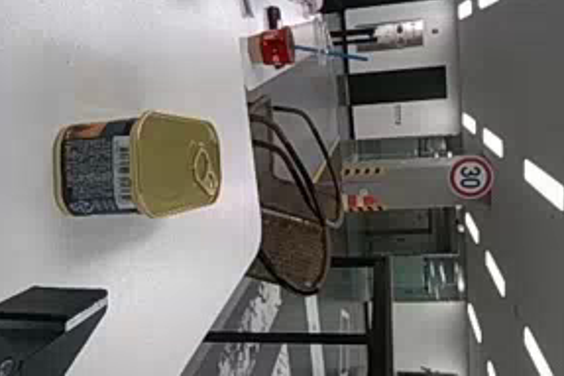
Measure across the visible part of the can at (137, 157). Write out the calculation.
Physical size: about 4.7 cm
Edge pixels: (137, 119), (137, 213)
Size in pixels = 213 - 119 = 94 px
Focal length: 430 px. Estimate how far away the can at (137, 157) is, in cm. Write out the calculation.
Depth = focal length * physical size / size in pixels = 430 * 4.7 / 94 = 21.5 cm
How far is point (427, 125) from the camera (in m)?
9.66
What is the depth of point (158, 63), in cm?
32.8
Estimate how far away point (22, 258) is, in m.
0.20
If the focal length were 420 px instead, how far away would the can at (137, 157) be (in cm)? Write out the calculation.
Depth = focal length * physical size / size in pixels = 420 * 4.7 / 94 = 21.0 cm
